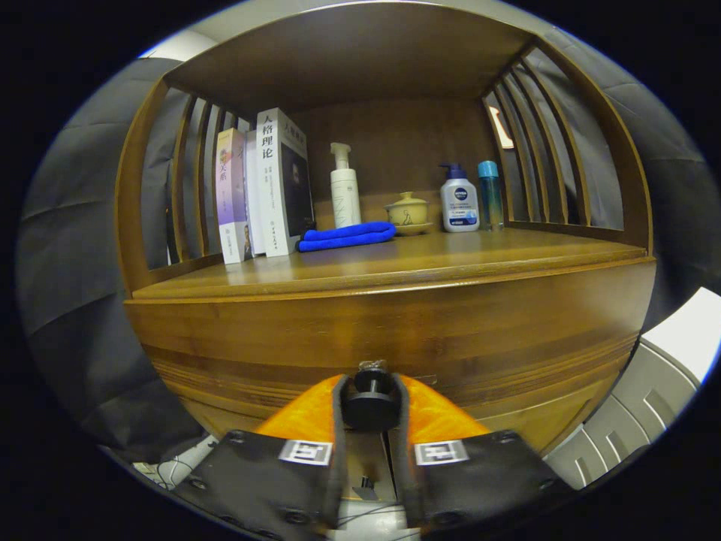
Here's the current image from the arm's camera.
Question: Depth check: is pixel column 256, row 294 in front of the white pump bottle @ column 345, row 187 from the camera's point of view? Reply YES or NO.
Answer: YES

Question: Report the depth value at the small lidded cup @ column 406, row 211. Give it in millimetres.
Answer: roughly 382 mm

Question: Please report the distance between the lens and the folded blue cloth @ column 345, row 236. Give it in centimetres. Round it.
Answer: roughly 34 cm

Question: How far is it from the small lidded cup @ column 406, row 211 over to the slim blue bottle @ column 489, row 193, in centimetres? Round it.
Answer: roughly 16 cm

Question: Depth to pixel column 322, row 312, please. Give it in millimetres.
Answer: roughly 147 mm

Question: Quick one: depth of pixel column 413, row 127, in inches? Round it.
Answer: roughly 17 in

